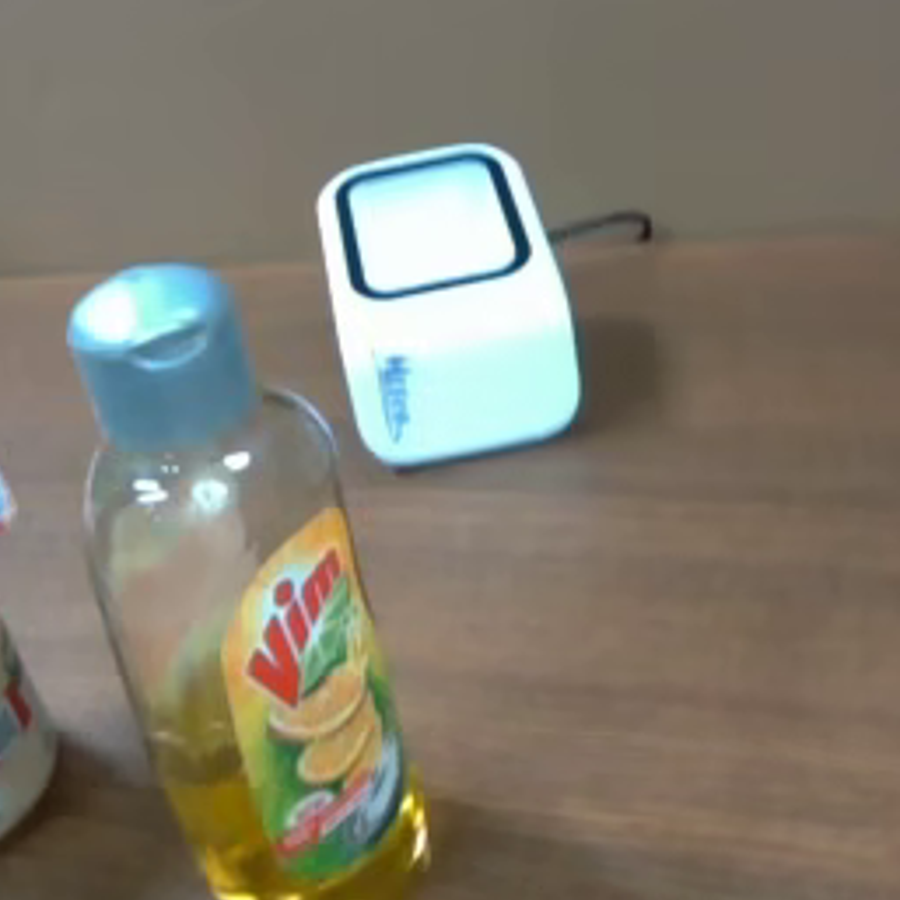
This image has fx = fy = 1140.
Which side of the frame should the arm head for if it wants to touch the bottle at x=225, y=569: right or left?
Left
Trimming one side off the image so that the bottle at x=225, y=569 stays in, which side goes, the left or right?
Right
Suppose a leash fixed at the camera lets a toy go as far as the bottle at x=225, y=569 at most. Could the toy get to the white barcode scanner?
No
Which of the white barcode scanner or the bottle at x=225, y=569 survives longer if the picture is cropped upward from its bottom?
The white barcode scanner
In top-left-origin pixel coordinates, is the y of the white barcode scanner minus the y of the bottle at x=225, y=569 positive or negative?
Negative
